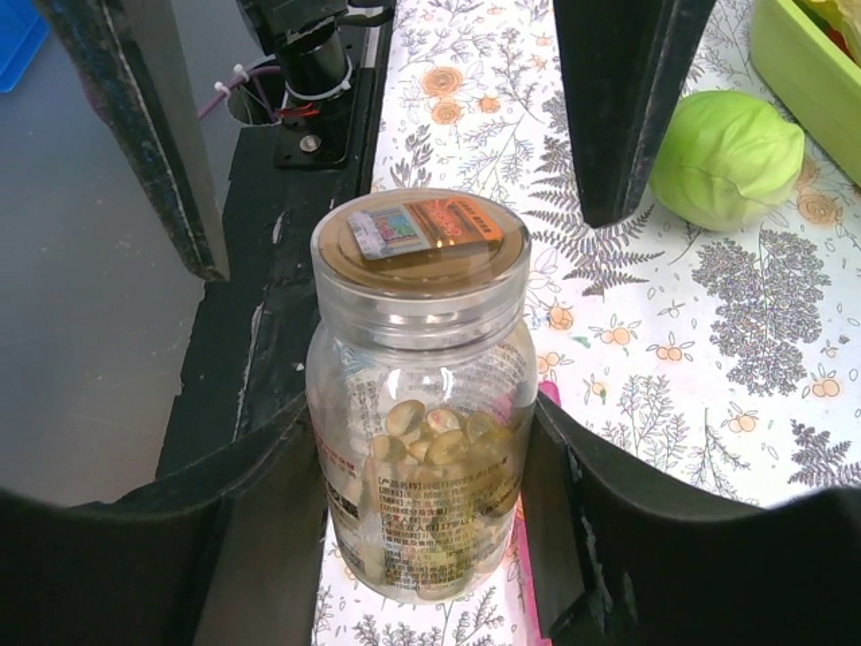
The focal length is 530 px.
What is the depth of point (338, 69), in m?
0.48
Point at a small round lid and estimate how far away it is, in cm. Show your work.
Location: (423, 268)
Endpoints: (315, 269), (528, 269)
Apparent size = 528 - 315 = 213 px
True size ~ 3.6 cm
Distance from the camera = focal length * true size / apparent size = 530 * 3.6 / 213 = 9.0 cm
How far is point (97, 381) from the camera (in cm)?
41.6
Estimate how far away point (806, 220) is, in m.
0.39
